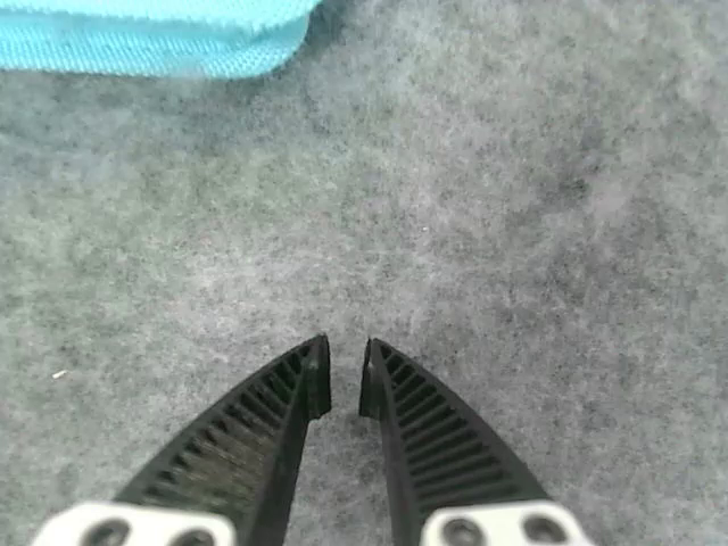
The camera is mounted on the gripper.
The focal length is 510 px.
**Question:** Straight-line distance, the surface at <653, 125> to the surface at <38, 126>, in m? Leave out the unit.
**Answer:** 0.174

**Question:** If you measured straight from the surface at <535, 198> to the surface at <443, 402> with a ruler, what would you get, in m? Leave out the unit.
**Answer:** 0.071

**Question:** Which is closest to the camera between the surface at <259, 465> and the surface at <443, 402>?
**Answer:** surface at <259, 465>

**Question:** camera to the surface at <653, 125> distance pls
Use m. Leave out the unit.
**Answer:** 0.155

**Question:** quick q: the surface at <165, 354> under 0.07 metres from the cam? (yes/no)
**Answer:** no

